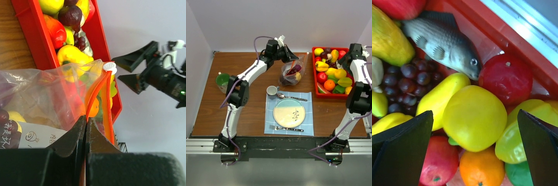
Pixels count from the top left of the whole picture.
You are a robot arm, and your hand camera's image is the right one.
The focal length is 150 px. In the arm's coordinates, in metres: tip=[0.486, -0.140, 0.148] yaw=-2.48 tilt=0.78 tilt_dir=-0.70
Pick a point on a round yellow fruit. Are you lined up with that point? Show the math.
Round yellow fruit: pixel (469, 126)
Going straight down, the gripper lands at: (476, 111)
Gap right in the image ≈ -0.007 m
Gap up in the image ≈ -0.014 m
Image right, in the arm's axes = (cos(yaw), sin(yaw)) = (cos(-2.48), sin(-2.48)) = (-0.789, -0.614)
Image up, in the arm's axes = (-sin(yaw), cos(yaw)) = (0.614, -0.789)
Move = gap right × image right + gap up × image up = -0.007 × (-0.789, -0.614) + (-0.014) × (0.614, -0.789) = (-0.003, 0.015) m
Goal = tip + move = (0.486, -0.140) + (-0.003, 0.015) = (0.483, -0.125) m
Distance to move = √((-0.003)² + 0.015²) = 0.015 m
Lined up (within 0.02 m)? 0.015 < 0.02, so yes
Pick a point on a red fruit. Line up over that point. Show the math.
Red fruit: pixel (505, 79)
Going straight down, the gripper lands at: (476, 111)
Gap right in the image ≈ 0.028 m
Gap up in the image ≈ 0.033 m
Image right, in the arm's axes = (cos(yaw), sin(yaw)) = (cos(-2.48), sin(-2.48)) = (-0.789, -0.614)
Image up, in the arm's axes = (-sin(yaw), cos(yaw)) = (0.614, -0.789)
Move = gap right × image right + gap up × image up = 0.028 × (-0.789, -0.614) + 0.033 × (0.614, -0.789) = (-0.002, -0.043) m
Goal = tip + move = (0.486, -0.140) + (-0.002, -0.043) = (0.484, -0.183) m
Distance to move = √((-0.002)² + (-0.043)²) = 0.043 m
Lined up before moving (within 0.02 m)? 0.043 ≥ 0.02, so no
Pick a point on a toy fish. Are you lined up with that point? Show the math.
Toy fish: pixel (443, 44)
Going straight down, the gripper lands at: (476, 111)
Gap right in the image ≈ -0.062 m
Gap up in the image ≈ 0.083 m
Image right, in the arm's axes = (cos(yaw), sin(yaw)) = (cos(-2.48), sin(-2.48)) = (-0.789, -0.614)
Image up, in the arm's axes = (-sin(yaw), cos(yaw)) = (0.614, -0.789)
Move = gap right × image right + gap up × image up = -0.062 × (-0.789, -0.614) + 0.083 × (0.614, -0.789) = (0.100, -0.027) m
Goal = tip + move = (0.486, -0.140) + (0.100, -0.027) = (0.586, -0.167) m
Distance to move = √(0.100² + (-0.027)²) = 0.104 m
Lined up (within 0.02 m)? 0.104 ≥ 0.02, so no
